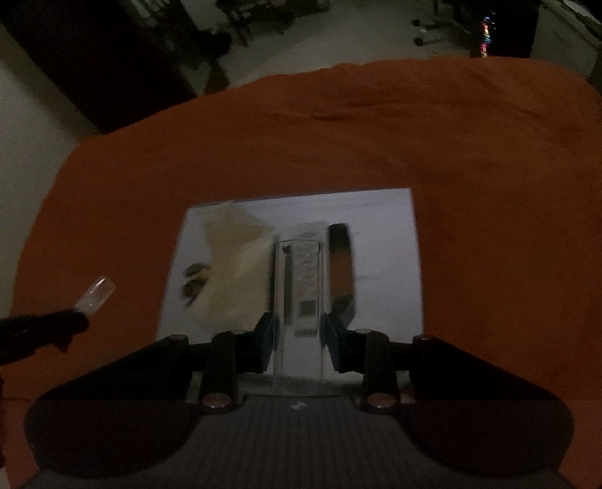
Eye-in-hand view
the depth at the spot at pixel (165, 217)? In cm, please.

52.4

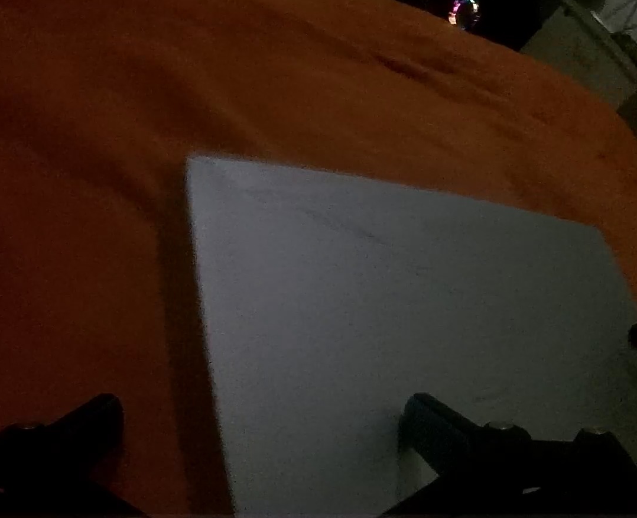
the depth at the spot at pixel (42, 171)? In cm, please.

17.1

